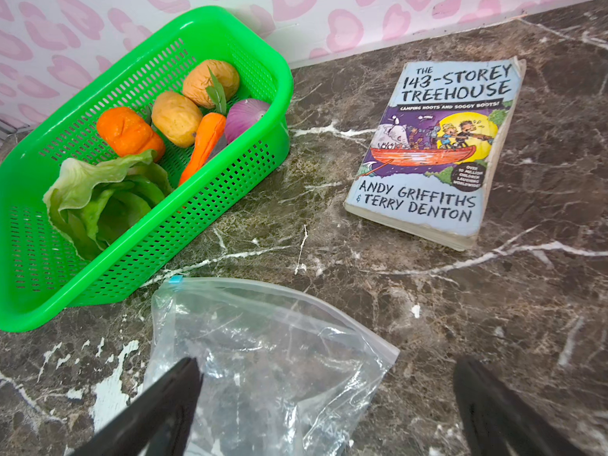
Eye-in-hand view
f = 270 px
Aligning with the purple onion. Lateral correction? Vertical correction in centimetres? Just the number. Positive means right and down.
-8.7, -5.5
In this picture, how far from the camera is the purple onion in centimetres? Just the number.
32.1
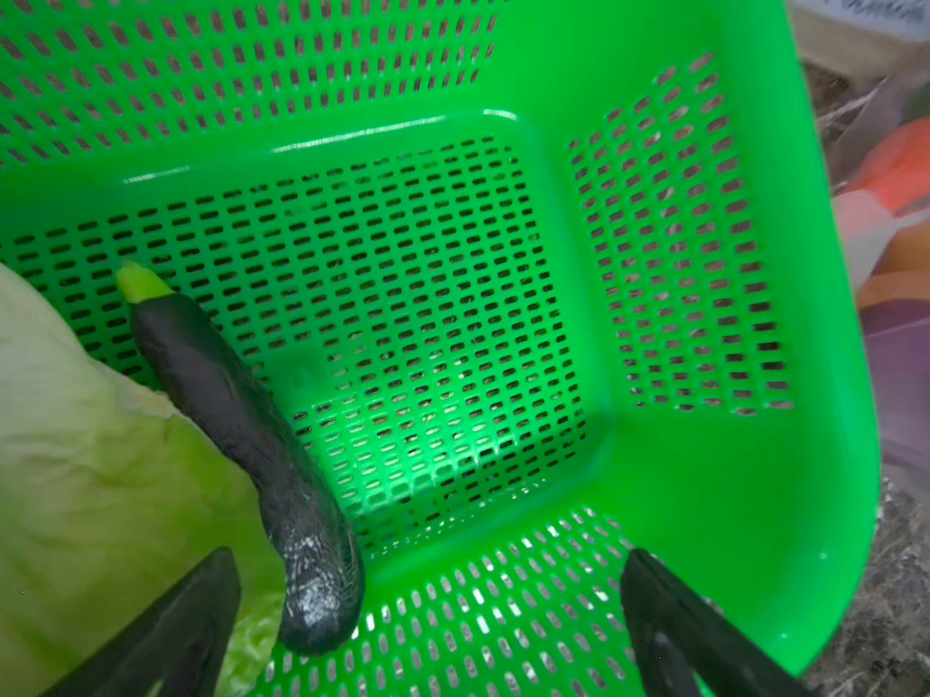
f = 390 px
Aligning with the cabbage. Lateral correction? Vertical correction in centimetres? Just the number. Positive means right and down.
-9.7, -0.8
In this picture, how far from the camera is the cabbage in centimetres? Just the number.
10.4
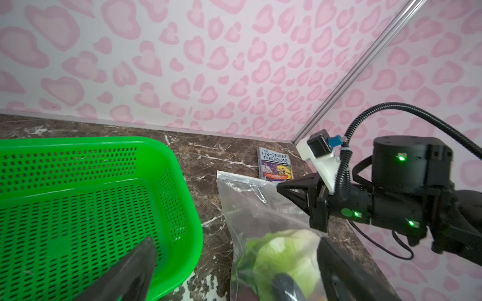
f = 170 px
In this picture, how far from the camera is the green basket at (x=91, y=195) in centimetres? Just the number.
33.1
